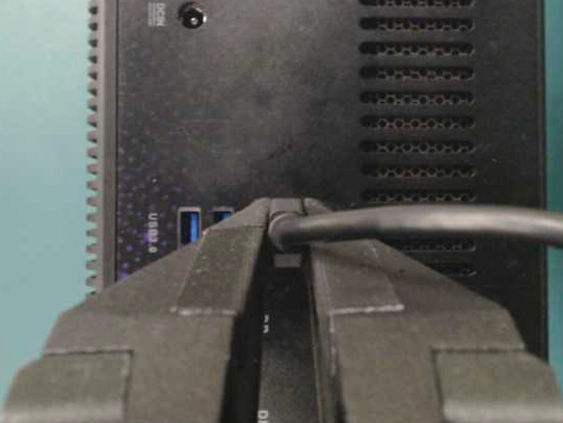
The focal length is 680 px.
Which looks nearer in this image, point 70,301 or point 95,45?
point 95,45

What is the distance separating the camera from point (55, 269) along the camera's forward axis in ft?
1.175

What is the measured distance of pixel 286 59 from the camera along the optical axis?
173 mm

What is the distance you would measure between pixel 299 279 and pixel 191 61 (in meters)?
0.063

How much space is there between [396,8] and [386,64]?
15mm

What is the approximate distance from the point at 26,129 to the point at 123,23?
0.209m

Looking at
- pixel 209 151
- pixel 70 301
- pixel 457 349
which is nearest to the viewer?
pixel 457 349

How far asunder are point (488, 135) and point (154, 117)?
0.283ft

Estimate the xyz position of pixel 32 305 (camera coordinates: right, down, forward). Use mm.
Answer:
(-131, 49, 358)

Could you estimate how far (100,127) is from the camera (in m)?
0.172

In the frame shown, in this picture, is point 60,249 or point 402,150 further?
point 60,249

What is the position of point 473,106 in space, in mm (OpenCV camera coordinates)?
(50, -27, 175)

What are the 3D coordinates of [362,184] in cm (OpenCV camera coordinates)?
(2.1, -0.7, 17.4)

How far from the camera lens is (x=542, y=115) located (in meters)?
0.176

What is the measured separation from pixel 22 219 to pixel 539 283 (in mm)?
275

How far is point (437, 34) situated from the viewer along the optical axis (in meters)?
0.175

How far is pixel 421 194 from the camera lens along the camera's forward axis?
0.580ft

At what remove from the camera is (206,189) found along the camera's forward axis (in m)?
0.173

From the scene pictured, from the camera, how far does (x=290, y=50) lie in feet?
0.569

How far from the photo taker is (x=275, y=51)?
0.569 feet

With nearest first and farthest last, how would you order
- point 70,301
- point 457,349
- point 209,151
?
point 457,349
point 209,151
point 70,301

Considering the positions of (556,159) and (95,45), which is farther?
(556,159)
